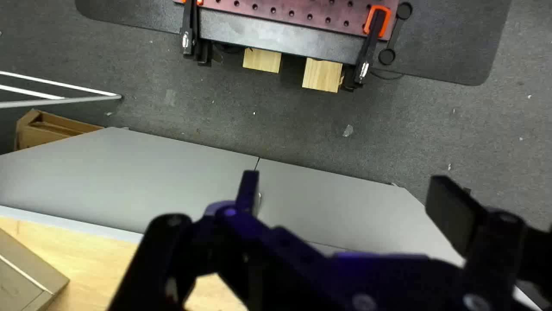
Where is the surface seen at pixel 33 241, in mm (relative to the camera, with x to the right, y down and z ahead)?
(-411, 143, 535)

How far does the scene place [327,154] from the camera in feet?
4.624

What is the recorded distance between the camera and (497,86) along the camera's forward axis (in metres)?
1.327

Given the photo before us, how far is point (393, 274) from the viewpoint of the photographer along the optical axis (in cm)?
9.1

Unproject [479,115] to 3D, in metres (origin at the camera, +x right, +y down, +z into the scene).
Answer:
(0.866, -0.174, 1.359)

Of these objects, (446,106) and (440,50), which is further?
(446,106)

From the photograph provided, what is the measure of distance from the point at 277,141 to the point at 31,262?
3.268 ft

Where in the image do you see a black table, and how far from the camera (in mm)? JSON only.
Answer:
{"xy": [276, 34], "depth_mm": 463}

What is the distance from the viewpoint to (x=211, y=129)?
1.399m

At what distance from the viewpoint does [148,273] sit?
8.6cm

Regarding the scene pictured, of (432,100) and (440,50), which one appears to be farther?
(432,100)

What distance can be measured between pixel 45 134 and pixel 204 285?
1083mm

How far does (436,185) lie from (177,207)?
636 millimetres

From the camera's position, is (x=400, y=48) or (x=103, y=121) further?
(x=103, y=121)

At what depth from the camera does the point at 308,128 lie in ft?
4.557

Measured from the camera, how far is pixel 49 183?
26.47 inches

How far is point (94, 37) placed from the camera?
4.390 feet

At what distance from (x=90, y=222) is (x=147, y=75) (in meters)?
0.952
